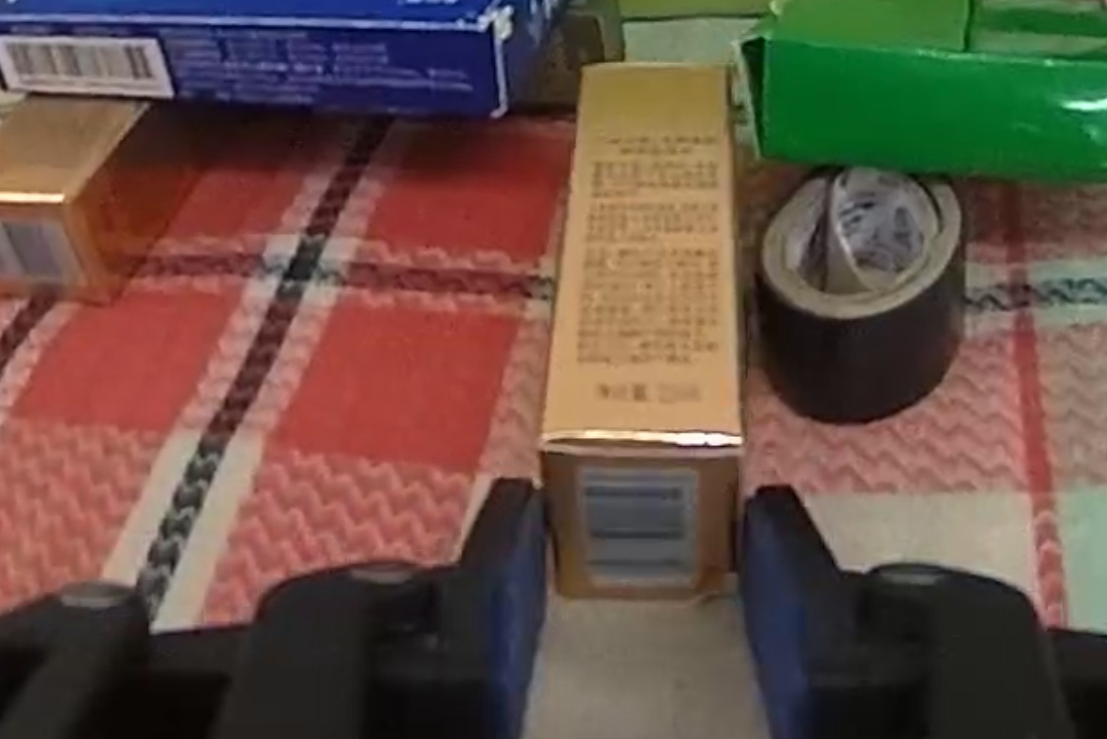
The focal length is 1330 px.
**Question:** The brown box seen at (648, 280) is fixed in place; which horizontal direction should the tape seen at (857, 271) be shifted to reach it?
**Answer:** Left.

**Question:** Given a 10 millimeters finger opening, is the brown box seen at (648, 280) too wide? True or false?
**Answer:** True.

